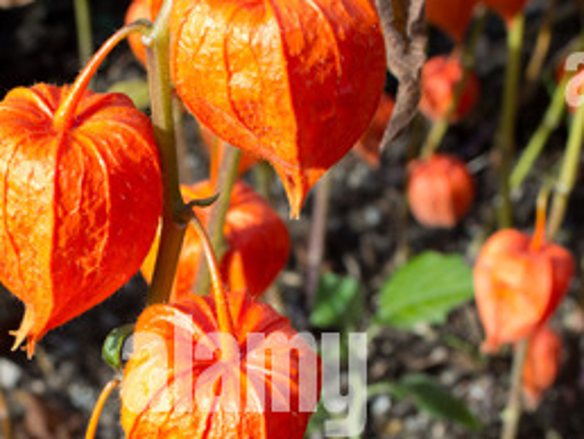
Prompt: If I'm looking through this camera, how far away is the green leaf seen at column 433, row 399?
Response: Approximately 0.703 m.

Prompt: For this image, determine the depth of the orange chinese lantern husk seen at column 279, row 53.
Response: Approximately 0.403 m.

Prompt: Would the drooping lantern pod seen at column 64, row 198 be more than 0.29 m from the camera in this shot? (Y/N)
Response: Y.

